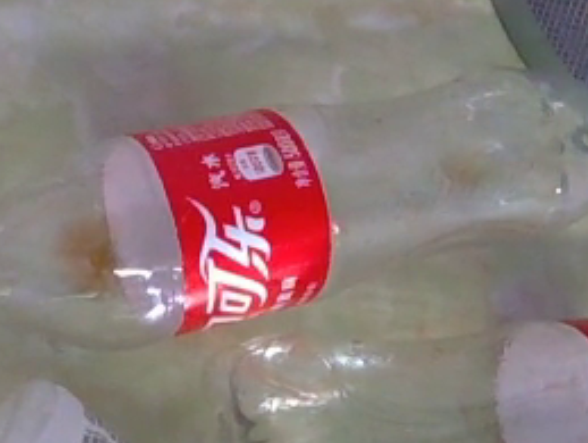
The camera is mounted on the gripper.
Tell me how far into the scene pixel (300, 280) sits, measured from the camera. 25.9 centimetres
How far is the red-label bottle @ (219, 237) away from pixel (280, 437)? 6.4 centimetres
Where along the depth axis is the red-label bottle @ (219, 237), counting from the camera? 23.8 centimetres
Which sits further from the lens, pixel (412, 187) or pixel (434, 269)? pixel (434, 269)
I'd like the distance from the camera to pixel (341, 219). 25.9 centimetres
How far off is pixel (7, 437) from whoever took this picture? 21.3 centimetres
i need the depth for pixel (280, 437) 26.2 centimetres
